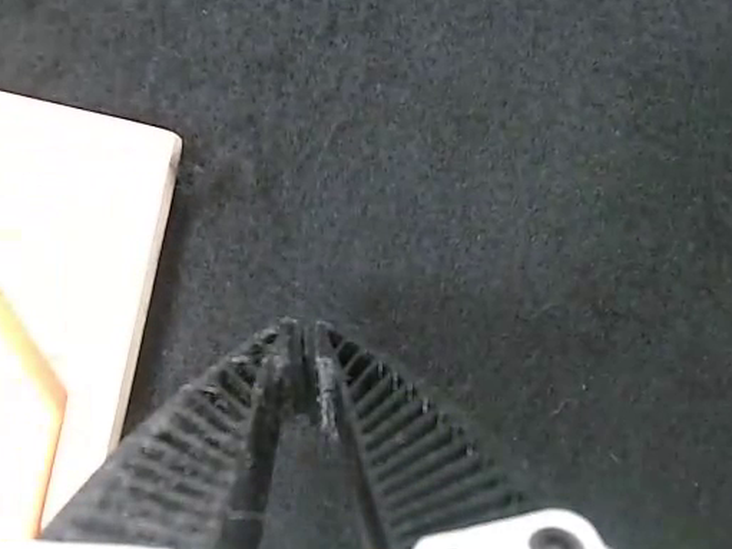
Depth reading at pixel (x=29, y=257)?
Approx. 138 mm
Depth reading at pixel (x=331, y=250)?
Approx. 146 mm
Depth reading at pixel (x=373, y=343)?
Approx. 147 mm
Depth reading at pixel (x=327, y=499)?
Approx. 147 mm
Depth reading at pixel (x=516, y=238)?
Approx. 150 mm
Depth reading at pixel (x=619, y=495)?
Approx. 153 mm
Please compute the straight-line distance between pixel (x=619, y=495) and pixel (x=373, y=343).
Approx. 67 mm
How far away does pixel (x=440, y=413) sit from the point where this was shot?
Approx. 103 mm
